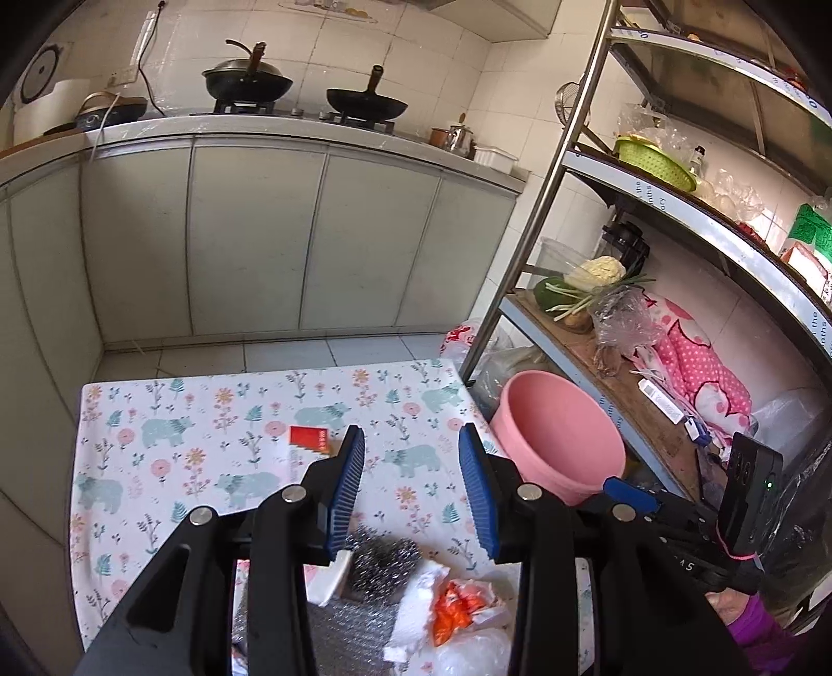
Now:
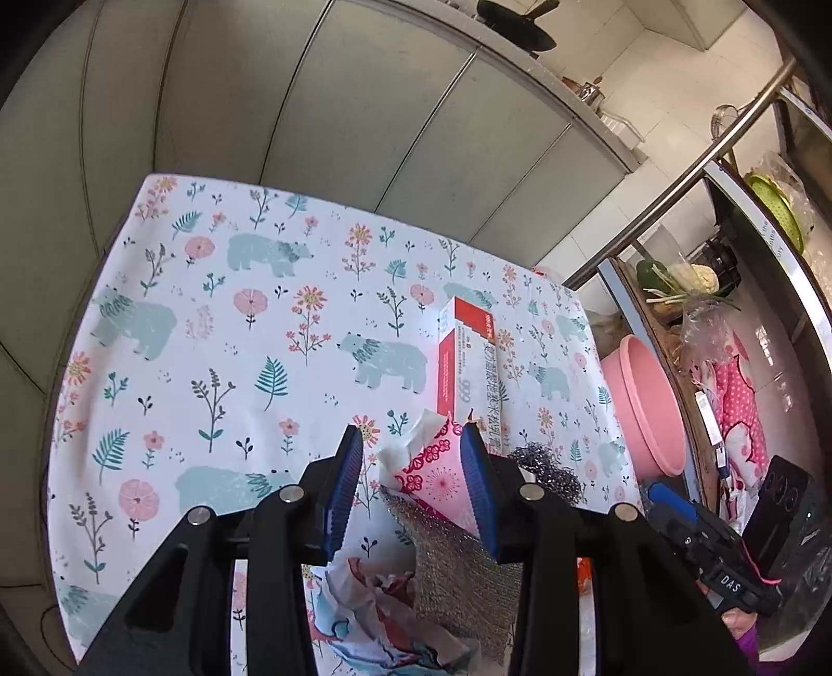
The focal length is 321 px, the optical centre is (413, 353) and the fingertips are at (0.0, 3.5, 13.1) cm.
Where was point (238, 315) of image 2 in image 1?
[155, 478]
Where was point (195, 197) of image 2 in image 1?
[115, 399]
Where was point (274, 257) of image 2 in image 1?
[169, 433]
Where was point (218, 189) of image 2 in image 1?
[127, 389]
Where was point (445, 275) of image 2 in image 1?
[296, 404]
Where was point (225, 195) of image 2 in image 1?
[132, 393]
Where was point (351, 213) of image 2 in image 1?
[216, 380]
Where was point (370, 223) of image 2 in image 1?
[230, 384]
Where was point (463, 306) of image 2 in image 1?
[296, 432]
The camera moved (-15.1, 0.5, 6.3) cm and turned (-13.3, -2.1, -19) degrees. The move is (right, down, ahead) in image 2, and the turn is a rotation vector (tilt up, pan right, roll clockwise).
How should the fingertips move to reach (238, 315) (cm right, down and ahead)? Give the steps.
Same point in image 1: (155, 478)
Lens distortion: too large to triangulate
Depth by eye ~ 17.6 cm
Right of the camera ~ -10.8 cm
Down from the camera ~ -2.3 cm
Offset = (right, down, depth) - fingertips = (-10.8, -2.3, 17.6) - (0.0, 3.5, 13.1) = (-10.8, -5.8, 4.5) cm
Between the fingers? no
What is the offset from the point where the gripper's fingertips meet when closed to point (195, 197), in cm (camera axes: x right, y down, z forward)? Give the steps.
Same point in image 1: (115, 399)
Lens distortion: too large to triangulate
Depth by eye ~ 18.6 cm
Right of the camera ~ -17.1 cm
Down from the camera ~ -12.2 cm
Offset = (right, down, depth) - fingertips = (-17.1, -12.2, 18.6) - (0.0, 3.5, 13.1) = (-17.1, -15.7, 5.5) cm
Between the fingers? no
